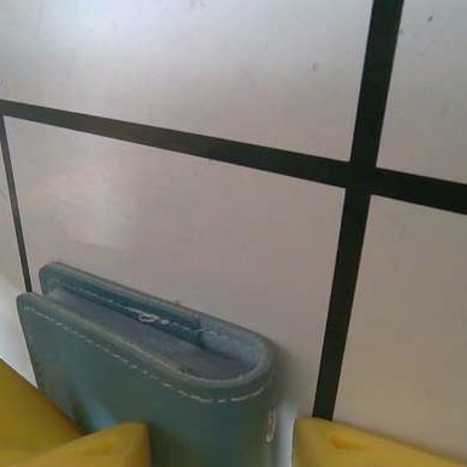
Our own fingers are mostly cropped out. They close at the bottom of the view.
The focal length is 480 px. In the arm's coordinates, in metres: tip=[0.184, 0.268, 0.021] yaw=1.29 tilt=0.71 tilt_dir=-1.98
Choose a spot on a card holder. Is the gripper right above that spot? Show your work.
Card holder: at (121, 354)
Where the gripper would land: (220, 445)
Error right in the image ≈ -0.019 m
Error up in the image ≈ 0.016 m
Image right, in the arm's axes = (cos(yaw), sin(yaw)) = (cos(1.29), sin(1.29)) = (0.277, 0.961)
Image up, in the arm's axes = (-sin(yaw), cos(yaw)) = (-0.961, 0.277)
Move = error right × image right + error up × image up = -0.019 × (0.277, 0.961) + 0.016 × (-0.961, 0.277) = (-0.021, -0.014) m
Goal = tip + move = (0.184, 0.268) + (-0.021, -0.014) = (0.163, 0.254) m
Distance to move = √((-0.021)² + (-0.014)²) = 0.025 m
Lined up (within 0.02 m)? 0.025 ≥ 0.02, so no
